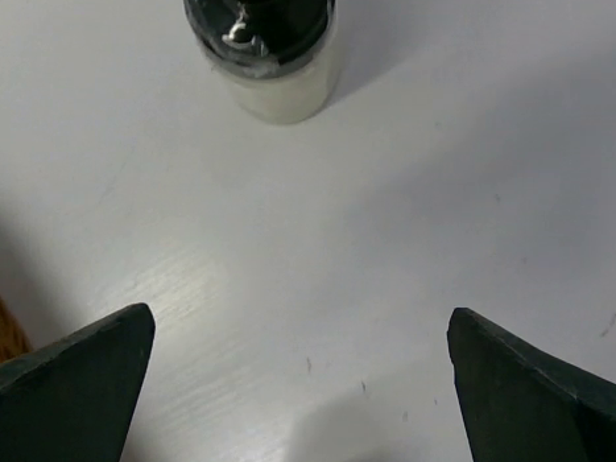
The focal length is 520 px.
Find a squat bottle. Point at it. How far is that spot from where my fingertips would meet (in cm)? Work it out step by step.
Where the fingertips would meet: at (298, 319), depth ≈ 14.9 cm
Squat bottle: at (263, 20), depth ≈ 18.6 cm
Ahead = object depth − fingertip depth = 18.6 − 14.9 = 3.7 cm
Right of the fingertips ≈ -1.4 cm
Down from the fingertips ≈ -10.3 cm
Total distance = √(ahead² + right² + down²) = √(3.7² + (-1.4)² + (-10.3)²) = 11.0 cm
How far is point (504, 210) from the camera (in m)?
0.30
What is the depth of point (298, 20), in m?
0.19
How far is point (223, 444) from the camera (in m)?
0.31
